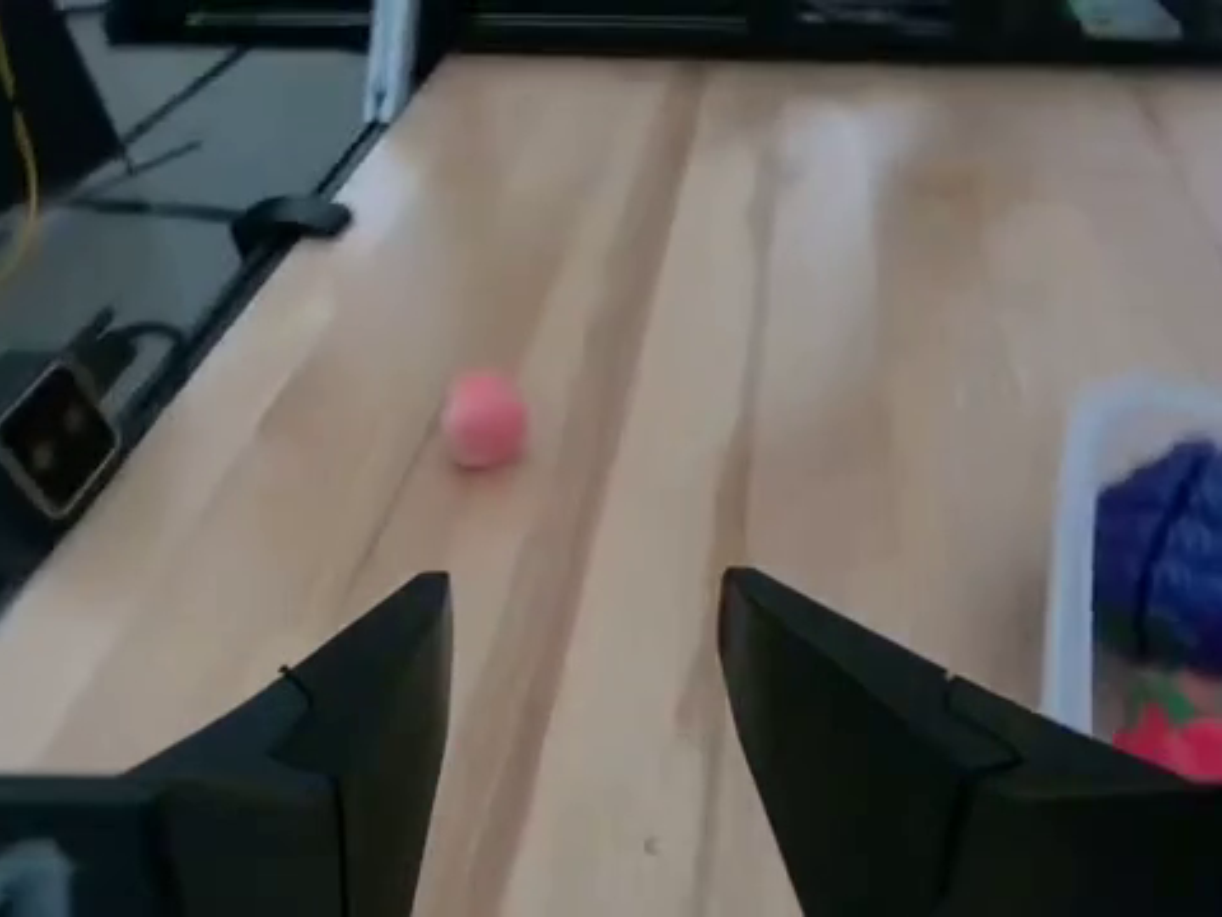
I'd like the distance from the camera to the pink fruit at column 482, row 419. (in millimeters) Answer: 289 mm
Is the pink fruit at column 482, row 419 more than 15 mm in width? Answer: yes
